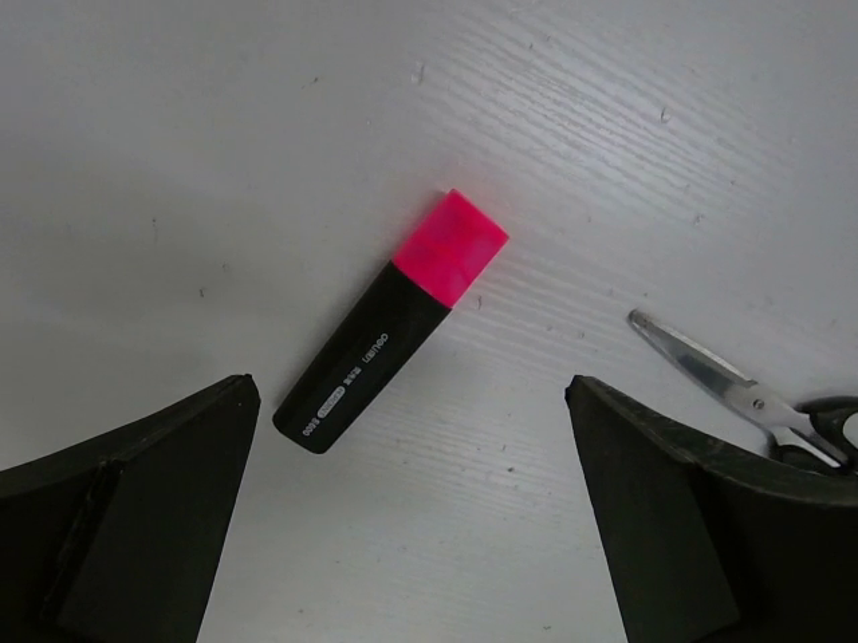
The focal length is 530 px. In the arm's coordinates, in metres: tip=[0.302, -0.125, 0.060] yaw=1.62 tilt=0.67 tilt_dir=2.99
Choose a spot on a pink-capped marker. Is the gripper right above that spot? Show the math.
Pink-capped marker: at (457, 240)
Spot straight below the gripper: (401, 355)
Gap right in the image ≈ 0.020 m
Gap up in the image ≈ 0.038 m
Image right, in the arm's axes = (cos(yaw), sin(yaw)) = (cos(1.62), sin(1.62)) = (-0.049, 0.999)
Image up, in the arm's axes = (-sin(yaw), cos(yaw)) = (-0.999, -0.049)
Move = gap right × image right + gap up × image up = 0.020 × (-0.049, 0.999) + 0.038 × (-0.999, -0.049) = (-0.039, 0.018) m
New position = tip + move = (0.302, -0.125) + (-0.039, 0.018) = (0.263, -0.107) m
Distance to move = √((-0.039)² + 0.018²) = 0.043 m
Lined up (within 0.02 m)? 0.043 ≥ 0.02, so no
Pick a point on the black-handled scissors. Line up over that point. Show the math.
Black-handled scissors: at (814, 436)
Spot straight below the gripper: (401, 355)
Gap right in the image ≈ 0.182 m
Gap up in the image ≈ -0.050 m
Image right, in the arm's axes = (cos(yaw), sin(yaw)) = (cos(1.62), sin(1.62)) = (-0.049, 0.999)
Image up, in the arm's axes = (-sin(yaw), cos(yaw)) = (-0.999, -0.049)
Move = gap right × image right + gap up × image up = 0.182 × (-0.049, 0.999) + (-0.050) × (-0.999, -0.049) = (0.041, 0.184) m
New position = tip + move = (0.302, -0.125) + (0.041, 0.184) = (0.343, 0.059) m
Distance to move = √(0.041² + 0.184²) = 0.189 m
Lined up before moving (within 0.02 m)? 0.189 ≥ 0.02, so no
